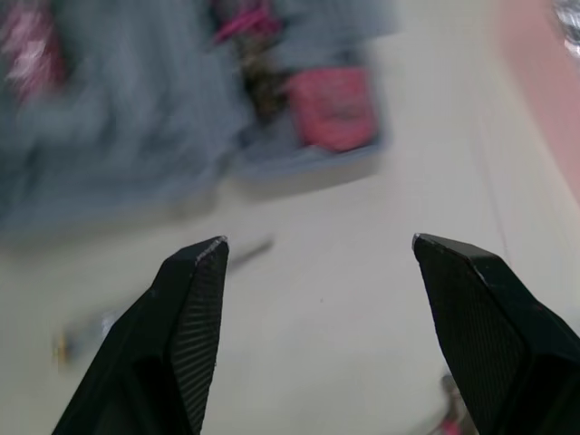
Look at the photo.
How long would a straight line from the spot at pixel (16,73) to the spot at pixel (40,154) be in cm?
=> 3.8
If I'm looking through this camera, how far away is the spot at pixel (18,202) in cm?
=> 15.9
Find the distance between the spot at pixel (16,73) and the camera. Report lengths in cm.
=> 16.4
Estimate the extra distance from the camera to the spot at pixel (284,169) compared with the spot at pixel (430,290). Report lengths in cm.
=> 12.6
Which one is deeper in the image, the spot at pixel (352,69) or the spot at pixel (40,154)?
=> spot at pixel (352,69)
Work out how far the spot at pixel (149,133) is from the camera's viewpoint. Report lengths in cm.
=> 19.4
